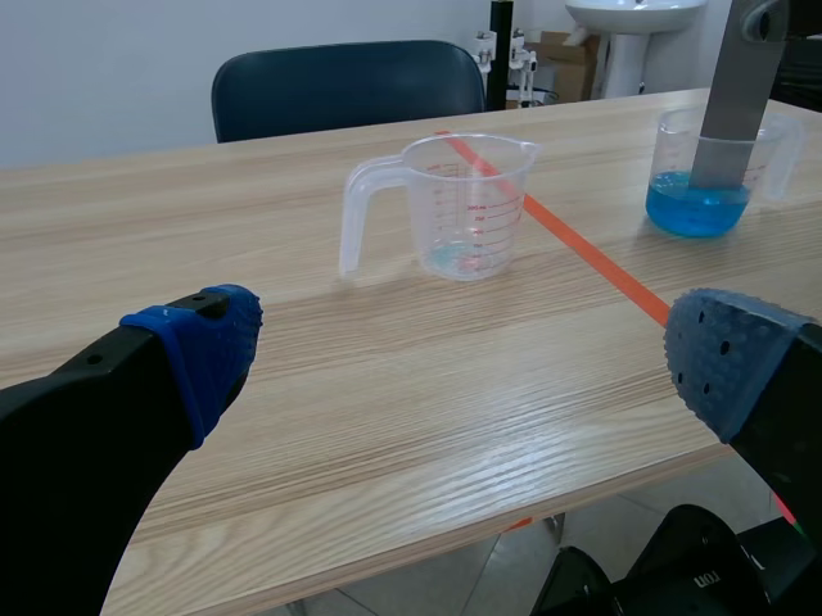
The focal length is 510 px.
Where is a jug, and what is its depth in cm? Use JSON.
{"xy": [464, 180], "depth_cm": 31.6}
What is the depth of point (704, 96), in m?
0.797
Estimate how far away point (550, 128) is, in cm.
67.7
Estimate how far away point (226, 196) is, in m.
0.509
